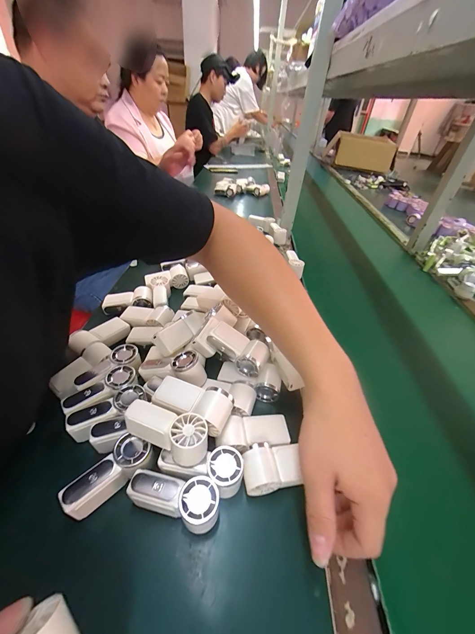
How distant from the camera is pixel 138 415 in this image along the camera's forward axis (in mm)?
282

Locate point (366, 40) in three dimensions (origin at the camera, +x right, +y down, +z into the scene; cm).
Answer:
(19.3, -41.5, 39.3)

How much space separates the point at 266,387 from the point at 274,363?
42 millimetres

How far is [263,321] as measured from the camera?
30.9cm

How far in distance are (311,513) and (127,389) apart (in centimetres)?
25.6

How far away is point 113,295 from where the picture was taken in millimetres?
527

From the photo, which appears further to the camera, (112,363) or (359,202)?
(359,202)

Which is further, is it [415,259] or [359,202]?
[359,202]

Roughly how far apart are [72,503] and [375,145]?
75.76 inches

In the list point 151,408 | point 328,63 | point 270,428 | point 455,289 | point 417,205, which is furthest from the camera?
point 417,205

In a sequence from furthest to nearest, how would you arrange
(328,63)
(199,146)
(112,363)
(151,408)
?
(199,146), (328,63), (112,363), (151,408)

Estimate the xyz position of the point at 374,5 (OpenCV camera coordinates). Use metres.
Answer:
(0.202, -0.460, 0.387)

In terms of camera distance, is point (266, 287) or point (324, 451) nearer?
point (324, 451)

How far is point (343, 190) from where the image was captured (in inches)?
55.19

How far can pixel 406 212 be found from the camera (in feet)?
3.63

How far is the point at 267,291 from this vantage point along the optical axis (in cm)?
28.4

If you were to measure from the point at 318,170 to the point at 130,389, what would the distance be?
1.78m

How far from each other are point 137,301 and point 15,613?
0.42m

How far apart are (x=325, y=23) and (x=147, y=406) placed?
2.559 ft

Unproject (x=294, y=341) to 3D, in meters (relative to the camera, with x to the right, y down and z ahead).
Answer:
(0.056, 0.025, 0.258)

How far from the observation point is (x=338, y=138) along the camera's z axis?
63.28 inches

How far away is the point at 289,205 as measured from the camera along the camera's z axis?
30.31 inches

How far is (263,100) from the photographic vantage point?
227.6 cm
